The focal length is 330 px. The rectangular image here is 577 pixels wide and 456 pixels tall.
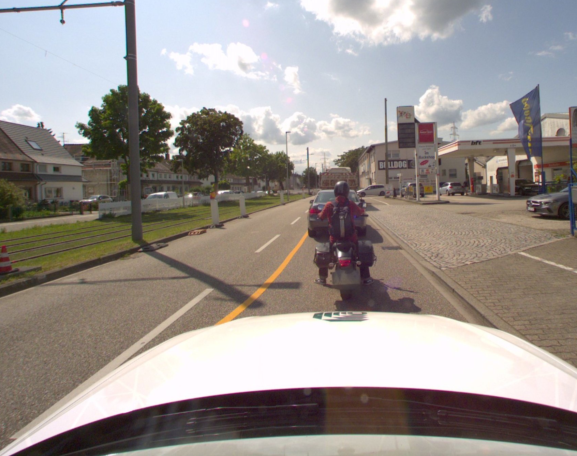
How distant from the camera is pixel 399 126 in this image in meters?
23.8

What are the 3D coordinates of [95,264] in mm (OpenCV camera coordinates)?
(-4352, 773, 8519)

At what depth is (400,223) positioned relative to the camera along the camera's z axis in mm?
12612

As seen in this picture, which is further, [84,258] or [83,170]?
[83,170]

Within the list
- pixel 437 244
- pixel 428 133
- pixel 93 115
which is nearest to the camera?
pixel 437 244

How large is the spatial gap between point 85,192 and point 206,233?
4759 cm

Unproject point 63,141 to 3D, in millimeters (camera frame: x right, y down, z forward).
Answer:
(-34044, -13445, 55266)

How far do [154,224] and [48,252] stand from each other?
23.6 ft

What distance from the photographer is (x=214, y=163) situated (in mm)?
40248

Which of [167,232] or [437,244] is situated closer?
[437,244]

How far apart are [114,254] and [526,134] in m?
17.3

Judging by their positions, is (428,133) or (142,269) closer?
(142,269)

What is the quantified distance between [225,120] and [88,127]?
17.6 metres

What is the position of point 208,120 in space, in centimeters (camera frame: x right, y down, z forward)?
(-905, -1249, 3903)

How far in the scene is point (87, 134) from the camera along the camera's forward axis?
81.7ft

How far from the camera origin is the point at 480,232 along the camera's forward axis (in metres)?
8.77

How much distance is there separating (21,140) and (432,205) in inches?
1816

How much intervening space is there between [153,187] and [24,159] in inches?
958

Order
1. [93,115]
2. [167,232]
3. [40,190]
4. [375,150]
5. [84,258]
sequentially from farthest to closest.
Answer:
[375,150] > [40,190] > [93,115] > [167,232] > [84,258]

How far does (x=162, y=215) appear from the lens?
26.3 metres

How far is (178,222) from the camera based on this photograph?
61.0 ft

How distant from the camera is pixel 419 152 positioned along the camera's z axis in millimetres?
23885

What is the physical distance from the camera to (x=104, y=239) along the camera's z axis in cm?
1314
